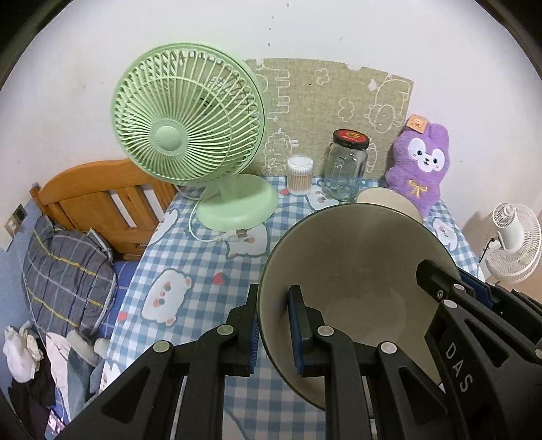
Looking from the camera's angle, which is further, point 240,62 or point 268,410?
point 268,410

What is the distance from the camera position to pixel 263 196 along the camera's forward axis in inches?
16.19

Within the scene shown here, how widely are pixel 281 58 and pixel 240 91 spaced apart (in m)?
0.22

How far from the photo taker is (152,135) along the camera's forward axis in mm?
191

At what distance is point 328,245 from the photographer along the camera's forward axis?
135mm

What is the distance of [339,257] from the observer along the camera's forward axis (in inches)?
5.50

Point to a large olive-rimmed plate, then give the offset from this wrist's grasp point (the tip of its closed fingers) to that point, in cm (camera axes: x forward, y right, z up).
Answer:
(352, 261), offset (1.1, 5.7, 1.7)

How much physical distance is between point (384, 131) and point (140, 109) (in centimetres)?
45.7

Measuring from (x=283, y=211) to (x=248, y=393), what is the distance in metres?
0.32

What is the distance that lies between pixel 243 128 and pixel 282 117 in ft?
0.72

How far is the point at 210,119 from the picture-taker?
184 mm

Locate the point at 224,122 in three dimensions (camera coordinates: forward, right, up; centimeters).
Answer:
(19.2, -5.1, 12.1)

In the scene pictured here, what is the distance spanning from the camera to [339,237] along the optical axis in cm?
13.5

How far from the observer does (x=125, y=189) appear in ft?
1.62

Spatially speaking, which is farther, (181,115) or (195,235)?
(195,235)

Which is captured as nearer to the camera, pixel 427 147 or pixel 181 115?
pixel 181 115

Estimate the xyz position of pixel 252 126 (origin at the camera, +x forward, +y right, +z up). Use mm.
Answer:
(215, -24, 126)

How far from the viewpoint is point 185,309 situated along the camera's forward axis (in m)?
0.28
